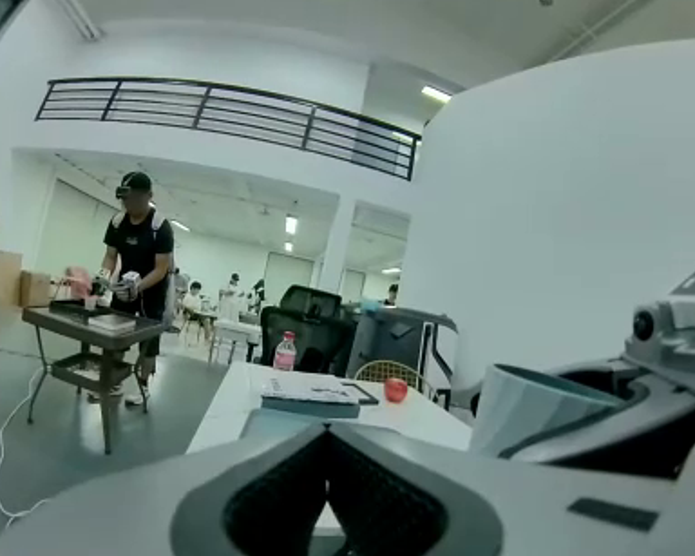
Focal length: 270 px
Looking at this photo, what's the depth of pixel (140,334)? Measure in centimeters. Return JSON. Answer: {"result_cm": 118.7}
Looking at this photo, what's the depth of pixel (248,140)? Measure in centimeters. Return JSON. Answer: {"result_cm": 306.1}
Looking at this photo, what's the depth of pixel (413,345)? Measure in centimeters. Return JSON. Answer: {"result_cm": 169.3}
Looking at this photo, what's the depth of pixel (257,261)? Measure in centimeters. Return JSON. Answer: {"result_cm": 527.9}
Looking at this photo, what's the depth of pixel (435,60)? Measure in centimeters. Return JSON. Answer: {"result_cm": 350.6}
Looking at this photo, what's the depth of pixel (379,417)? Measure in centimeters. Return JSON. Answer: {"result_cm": 67.0}
